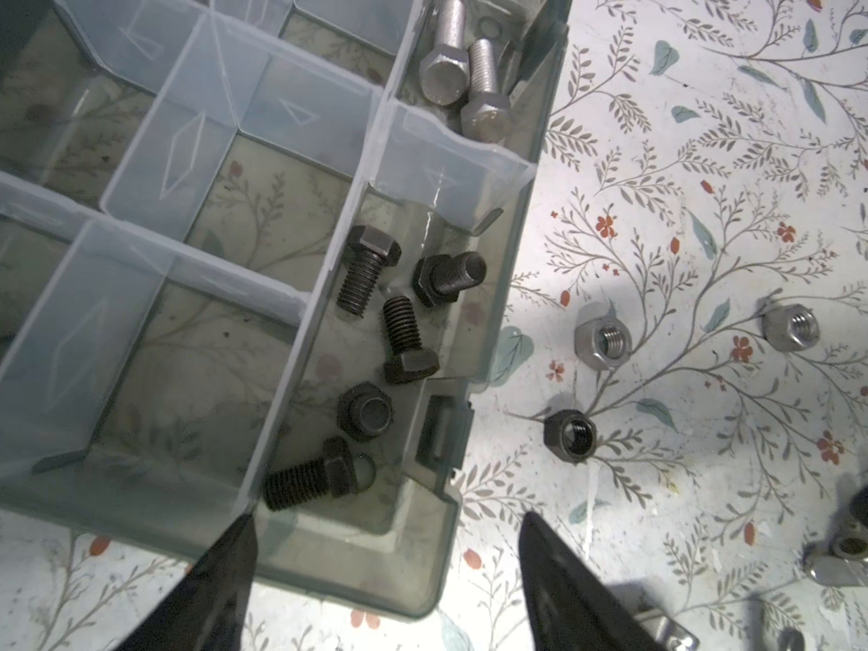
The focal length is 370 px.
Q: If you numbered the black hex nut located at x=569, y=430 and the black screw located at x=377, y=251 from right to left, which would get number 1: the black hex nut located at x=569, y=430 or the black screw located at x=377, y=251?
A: The black hex nut.
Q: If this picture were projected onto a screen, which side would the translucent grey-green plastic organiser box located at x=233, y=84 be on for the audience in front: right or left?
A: Left.
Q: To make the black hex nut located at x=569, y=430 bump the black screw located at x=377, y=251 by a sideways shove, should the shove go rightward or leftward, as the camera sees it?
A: Leftward.
